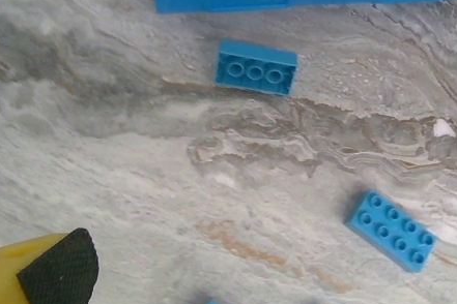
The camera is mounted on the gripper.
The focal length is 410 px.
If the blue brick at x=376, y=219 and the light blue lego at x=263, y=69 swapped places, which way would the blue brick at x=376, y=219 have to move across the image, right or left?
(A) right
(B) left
(B) left
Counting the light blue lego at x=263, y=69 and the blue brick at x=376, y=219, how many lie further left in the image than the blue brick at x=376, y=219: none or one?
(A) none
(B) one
(B) one
